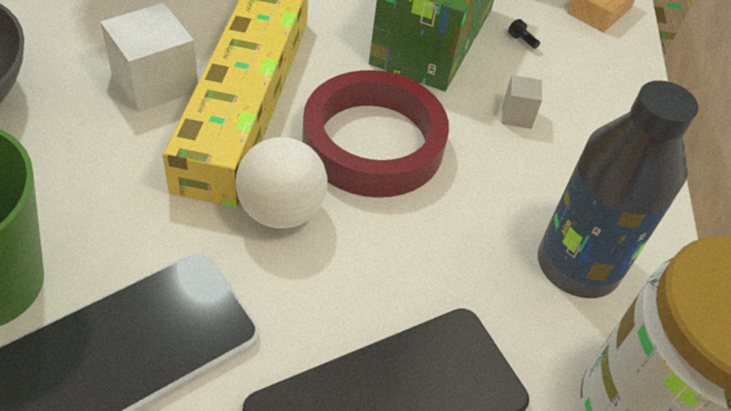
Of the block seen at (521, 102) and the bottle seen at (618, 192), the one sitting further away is the block.
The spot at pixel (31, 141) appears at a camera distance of 514 mm.
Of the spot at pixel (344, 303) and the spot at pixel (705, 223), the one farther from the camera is the spot at pixel (705, 223).
